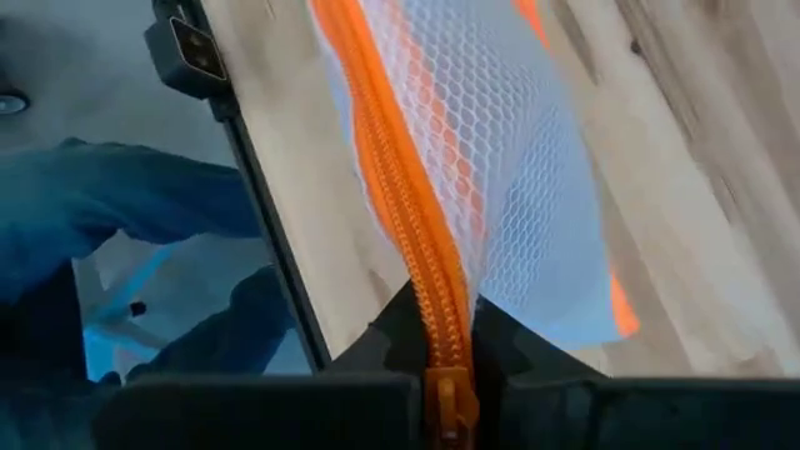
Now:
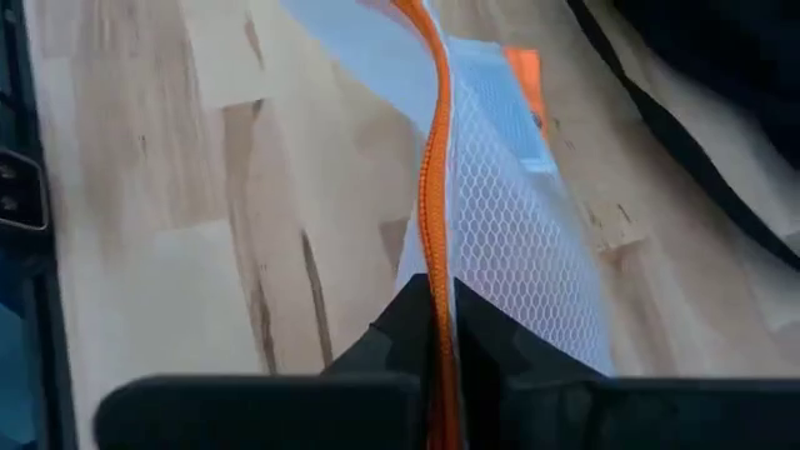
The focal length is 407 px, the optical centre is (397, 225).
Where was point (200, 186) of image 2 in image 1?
[316, 28]
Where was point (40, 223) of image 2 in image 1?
[222, 75]
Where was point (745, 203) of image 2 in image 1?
out of view
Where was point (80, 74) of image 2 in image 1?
out of view
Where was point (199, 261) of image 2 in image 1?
[326, 85]
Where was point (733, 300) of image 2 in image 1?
out of view
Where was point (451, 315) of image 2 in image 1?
on the gripper
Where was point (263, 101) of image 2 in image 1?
out of view
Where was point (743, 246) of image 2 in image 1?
out of view
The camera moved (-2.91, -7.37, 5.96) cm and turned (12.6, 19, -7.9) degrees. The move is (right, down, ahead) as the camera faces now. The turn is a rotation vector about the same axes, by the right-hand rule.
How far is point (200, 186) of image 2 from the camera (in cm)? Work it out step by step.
In image 1: (316, 28)
Lens distortion: small
Without the rotation = (316, 28) rotated by (-12.6, -19, 7.9) degrees = (198, 95)
Disparity in y = 95 - 186 = -91 px
Pixels from centre = 95 - 225 = -130 px
Depth = (focal length * move down - pixels from centre * move ahead) / disparity = (407 * (-7.37) - (-130) * 5.96) / (-91) = (-2999.59 - (-774.8)) / (-91) = -2224.79 / (-91) = 24.4 cm
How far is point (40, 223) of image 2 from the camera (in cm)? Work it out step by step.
In image 1: (222, 75)
Lens distortion: small
Without the rotation = (222, 75) rotated by (-12.6, -19, 7.9) degrees = (71, 114)
Disparity in y = 114 - 223 = -109 px
Pixels from centre = 114 - 225 = -111 px
Depth = (focal length * move down - pixels from centre * move ahead) / disparity = (407 * (-7.37) - (-111) * 5.96) / (-109) = (-2999.59 - (-661.56)) / (-109) = -2338.03 / (-109) = 21.4 cm
